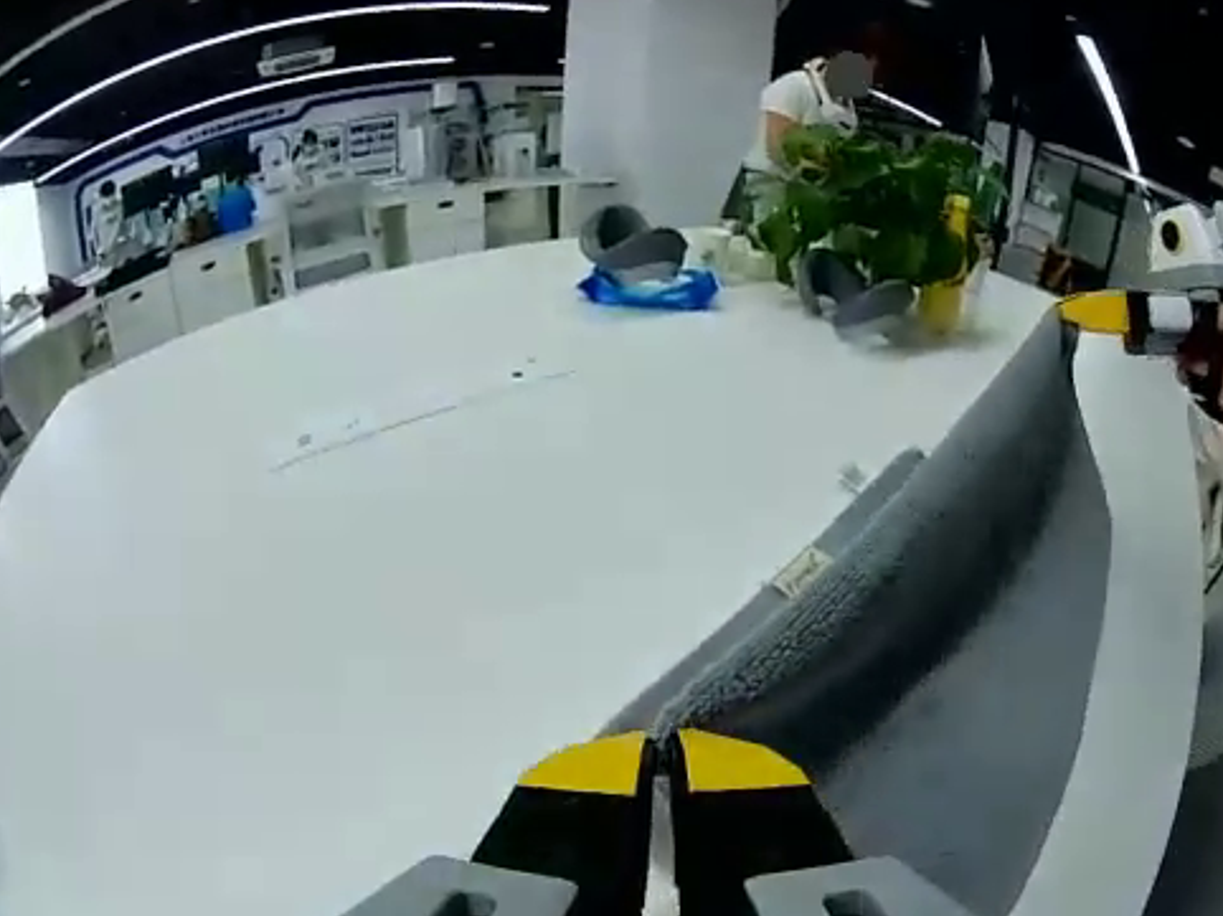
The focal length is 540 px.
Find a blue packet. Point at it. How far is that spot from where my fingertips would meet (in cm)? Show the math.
Where the fingertips would meet: pixel (671, 695), depth ≈ 12.4 cm
Blue packet: pixel (691, 290), depth ≈ 64.7 cm
Ahead = object depth - fingertip depth = 64.7 - 12.4 = 52.3 cm
Right of the fingertips ≈ 1.5 cm
Down from the fingertips ≈ -30.1 cm
Total distance = √(ahead² + right² + down²) = √(52.3² + 1.5² + (-30.1)²) = 60.4 cm
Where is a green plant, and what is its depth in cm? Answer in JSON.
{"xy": [861, 199], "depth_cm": 60.2}
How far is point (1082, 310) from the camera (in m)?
0.247
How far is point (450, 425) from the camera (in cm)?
39.5
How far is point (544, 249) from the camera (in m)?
0.934
